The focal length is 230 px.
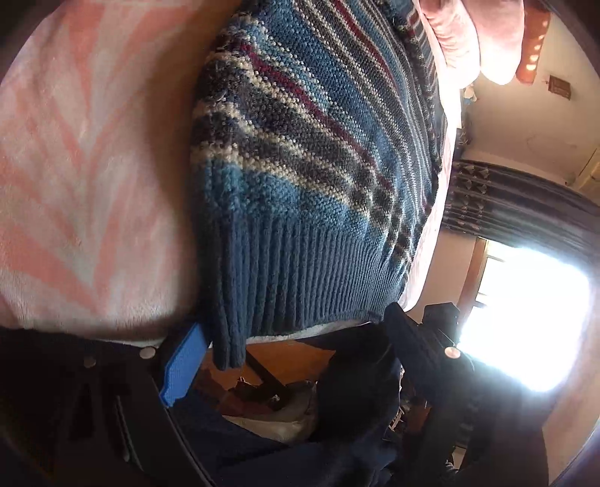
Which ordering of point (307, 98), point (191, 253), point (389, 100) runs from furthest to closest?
1. point (389, 100)
2. point (307, 98)
3. point (191, 253)

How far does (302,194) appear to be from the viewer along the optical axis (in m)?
0.13

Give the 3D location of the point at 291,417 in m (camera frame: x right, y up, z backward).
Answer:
(-0.015, -0.269, -0.289)

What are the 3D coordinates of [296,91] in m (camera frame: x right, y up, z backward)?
(-0.003, 0.088, -0.110)

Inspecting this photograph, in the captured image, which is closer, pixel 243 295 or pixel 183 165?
pixel 183 165

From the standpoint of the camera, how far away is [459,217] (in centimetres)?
215.0

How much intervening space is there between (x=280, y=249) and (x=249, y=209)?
3.3 centimetres

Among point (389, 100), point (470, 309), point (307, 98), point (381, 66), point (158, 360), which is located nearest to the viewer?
point (158, 360)

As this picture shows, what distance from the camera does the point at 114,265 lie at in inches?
2.37

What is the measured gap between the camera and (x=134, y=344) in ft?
0.24

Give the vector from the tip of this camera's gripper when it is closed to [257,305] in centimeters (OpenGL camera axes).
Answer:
(-2.4, 0.2, 0.8)

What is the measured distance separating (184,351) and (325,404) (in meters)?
0.38

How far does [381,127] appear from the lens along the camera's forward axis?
7.92 inches

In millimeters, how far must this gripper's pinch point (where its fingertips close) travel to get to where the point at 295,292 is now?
13

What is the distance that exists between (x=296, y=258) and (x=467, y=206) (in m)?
2.80

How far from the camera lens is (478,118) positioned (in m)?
1.64

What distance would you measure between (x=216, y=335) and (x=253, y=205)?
2.48 inches

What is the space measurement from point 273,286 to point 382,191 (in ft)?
0.54

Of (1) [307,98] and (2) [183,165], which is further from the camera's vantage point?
(1) [307,98]

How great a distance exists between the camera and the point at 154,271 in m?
0.07

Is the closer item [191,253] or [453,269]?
[191,253]

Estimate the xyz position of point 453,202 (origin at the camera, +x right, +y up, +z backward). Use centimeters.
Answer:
(178.7, 50.8, -225.3)

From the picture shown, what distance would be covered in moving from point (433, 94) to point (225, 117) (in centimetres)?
43.5

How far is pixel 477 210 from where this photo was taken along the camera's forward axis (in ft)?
6.68

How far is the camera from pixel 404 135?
0.23 meters

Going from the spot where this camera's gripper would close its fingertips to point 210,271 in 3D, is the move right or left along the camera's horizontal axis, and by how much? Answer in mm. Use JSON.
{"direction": "left", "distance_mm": 38}

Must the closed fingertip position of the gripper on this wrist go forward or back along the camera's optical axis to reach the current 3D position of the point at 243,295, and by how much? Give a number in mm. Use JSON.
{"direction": "back", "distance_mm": 23}
